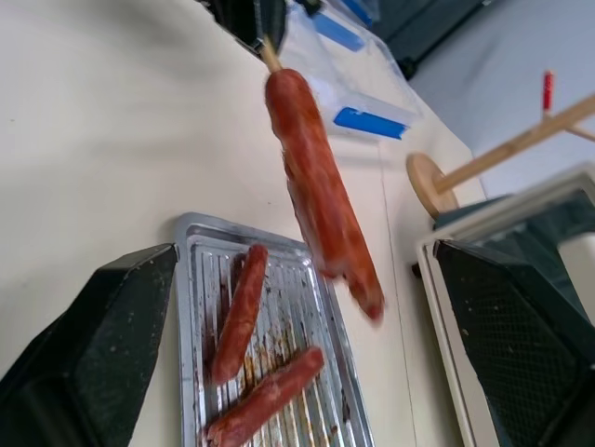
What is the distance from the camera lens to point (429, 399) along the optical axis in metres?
0.33

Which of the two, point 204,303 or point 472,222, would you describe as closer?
point 204,303

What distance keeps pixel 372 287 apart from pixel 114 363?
70 millimetres

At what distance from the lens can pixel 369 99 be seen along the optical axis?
14.77 inches

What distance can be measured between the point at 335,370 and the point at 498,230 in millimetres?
228

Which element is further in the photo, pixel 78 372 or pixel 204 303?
pixel 204 303

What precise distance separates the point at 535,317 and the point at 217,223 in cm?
18.3

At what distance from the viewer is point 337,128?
41.1 centimetres

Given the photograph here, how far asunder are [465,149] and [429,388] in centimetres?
62.7

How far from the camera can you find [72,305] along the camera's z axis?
0.209 feet

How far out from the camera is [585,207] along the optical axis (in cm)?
30.5

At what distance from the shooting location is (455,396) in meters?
0.31

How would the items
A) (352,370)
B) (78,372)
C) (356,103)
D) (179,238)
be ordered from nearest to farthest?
1. (78,372)
2. (179,238)
3. (352,370)
4. (356,103)

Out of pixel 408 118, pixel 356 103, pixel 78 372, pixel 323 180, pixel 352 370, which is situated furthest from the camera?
pixel 408 118

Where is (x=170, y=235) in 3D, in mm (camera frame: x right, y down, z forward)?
(-70, 7, 208)

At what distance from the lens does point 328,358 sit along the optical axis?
25.9 centimetres

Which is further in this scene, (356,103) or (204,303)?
(356,103)

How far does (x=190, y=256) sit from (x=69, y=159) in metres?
0.08

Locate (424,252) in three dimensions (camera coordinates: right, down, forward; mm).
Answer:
(137, 30, 379)

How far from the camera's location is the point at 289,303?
25.1 centimetres

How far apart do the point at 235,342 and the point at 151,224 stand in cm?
7.9

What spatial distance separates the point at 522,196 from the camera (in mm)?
353

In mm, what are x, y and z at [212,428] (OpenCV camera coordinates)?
(-38, 97, 171)
